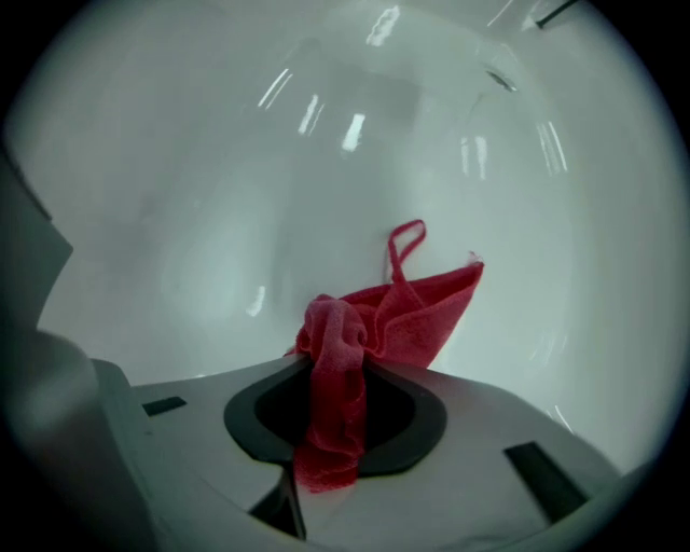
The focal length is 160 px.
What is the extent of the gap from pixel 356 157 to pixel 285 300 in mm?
137

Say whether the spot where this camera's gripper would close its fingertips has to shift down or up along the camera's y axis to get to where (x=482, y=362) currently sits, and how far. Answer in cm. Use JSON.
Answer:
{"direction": "down", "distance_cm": 4.7}

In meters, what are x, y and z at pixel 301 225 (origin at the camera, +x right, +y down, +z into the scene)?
(-0.033, -0.040, 0.126)

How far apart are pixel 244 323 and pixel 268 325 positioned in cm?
2.5

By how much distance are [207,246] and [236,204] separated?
4.6 centimetres

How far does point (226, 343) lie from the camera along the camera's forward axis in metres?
0.13

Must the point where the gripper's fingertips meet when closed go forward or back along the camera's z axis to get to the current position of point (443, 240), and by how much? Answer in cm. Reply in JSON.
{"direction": "forward", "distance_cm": 2.7}

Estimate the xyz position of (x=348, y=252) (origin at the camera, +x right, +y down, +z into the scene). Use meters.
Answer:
(0.005, -0.018, 0.130)

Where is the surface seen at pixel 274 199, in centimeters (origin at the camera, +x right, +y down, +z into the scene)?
(-5.6, -6.2, 12.1)

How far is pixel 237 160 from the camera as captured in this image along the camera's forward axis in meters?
0.11

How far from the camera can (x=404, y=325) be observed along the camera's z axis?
0.13 meters

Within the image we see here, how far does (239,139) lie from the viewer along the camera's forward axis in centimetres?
11.0

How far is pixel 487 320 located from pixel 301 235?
20.1 centimetres

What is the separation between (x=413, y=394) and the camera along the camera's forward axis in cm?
5.5

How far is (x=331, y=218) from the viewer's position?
12.6cm

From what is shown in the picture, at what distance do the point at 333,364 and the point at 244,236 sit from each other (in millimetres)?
121

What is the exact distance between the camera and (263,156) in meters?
0.12

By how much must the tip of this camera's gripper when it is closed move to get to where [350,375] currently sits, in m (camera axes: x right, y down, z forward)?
(0.012, 0.004, -0.022)

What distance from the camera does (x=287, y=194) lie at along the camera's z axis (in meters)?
0.12

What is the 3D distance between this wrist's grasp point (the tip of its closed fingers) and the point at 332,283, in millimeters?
53

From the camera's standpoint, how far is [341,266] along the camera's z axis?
0.426ft

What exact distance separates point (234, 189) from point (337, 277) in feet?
0.39
